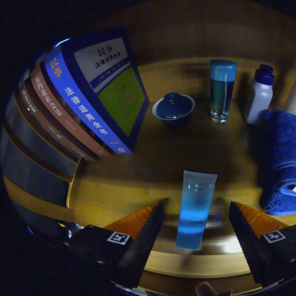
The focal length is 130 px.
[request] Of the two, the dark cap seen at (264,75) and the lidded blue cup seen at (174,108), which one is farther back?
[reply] lidded blue cup
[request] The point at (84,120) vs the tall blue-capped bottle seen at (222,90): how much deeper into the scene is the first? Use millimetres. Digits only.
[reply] 27
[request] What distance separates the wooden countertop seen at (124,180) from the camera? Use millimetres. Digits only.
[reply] 228
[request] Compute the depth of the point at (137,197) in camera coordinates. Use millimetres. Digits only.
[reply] 203
